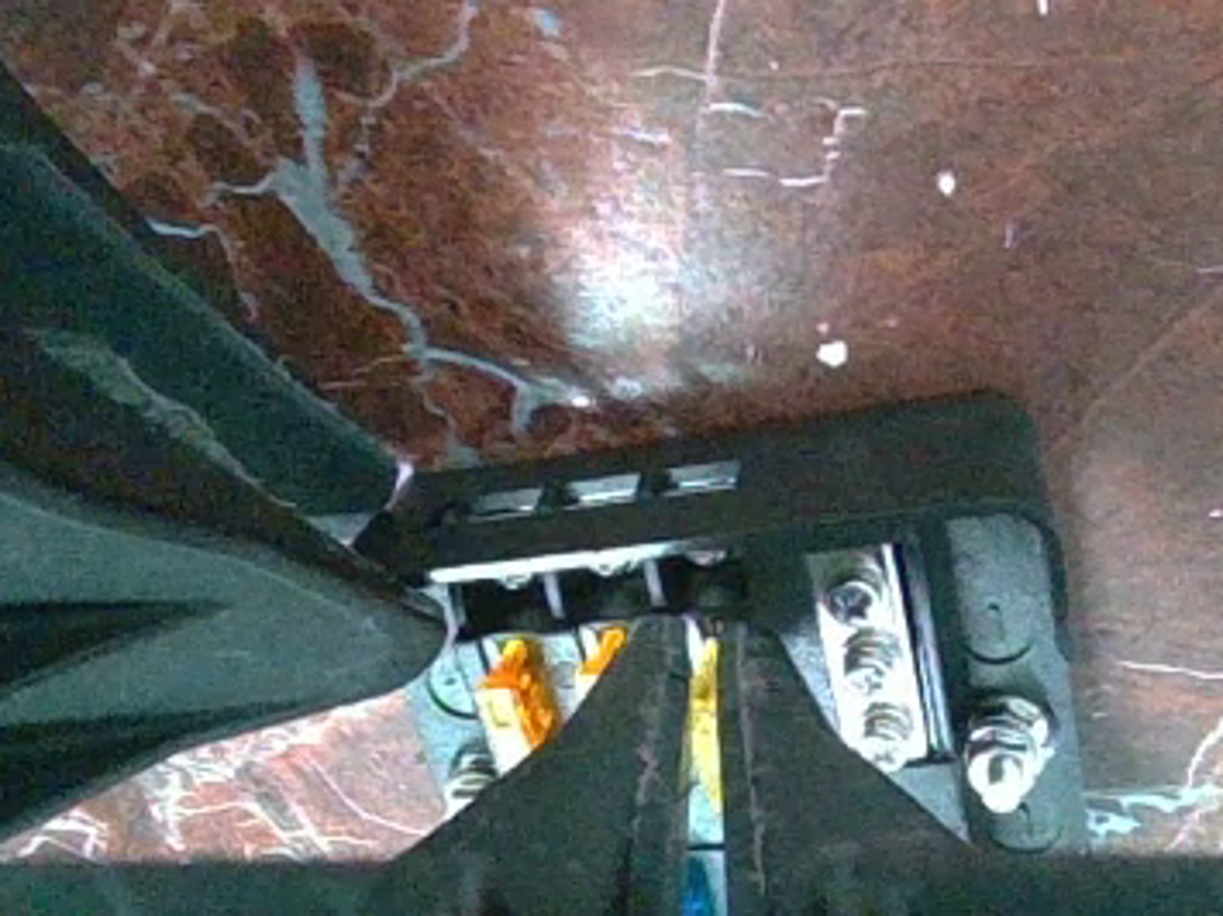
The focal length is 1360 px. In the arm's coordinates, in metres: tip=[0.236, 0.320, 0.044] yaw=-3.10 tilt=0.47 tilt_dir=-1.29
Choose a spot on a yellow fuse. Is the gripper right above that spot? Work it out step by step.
Yellow fuse: at (515, 700)
Going straight down, the gripper lands at: (680, 602)
Offset right in the picture: about -0.019 m
Offset up in the picture: about -0.012 m
Picture right, in the arm's axes = (cos(yaw), sin(yaw)) = (cos(-3.10), sin(-3.10)) = (-0.999, -0.042)
Picture up, in the arm's axes = (-sin(yaw), cos(yaw)) = (0.042, -0.999)
Move = offset right * picture right + offset up * picture up = -0.019 * (-0.999, -0.042) + (-0.012) * (0.042, -0.999) = (0.018, 0.013) m
Goal = tip + move = (0.236, 0.320) + (0.018, 0.013) = (0.254, 0.333) m
Length of the move = sqrt(0.018^2 + 0.013^2) = 0.022 m
Lined up (within 0.02 m)? 0.022 >= 0.02, so no
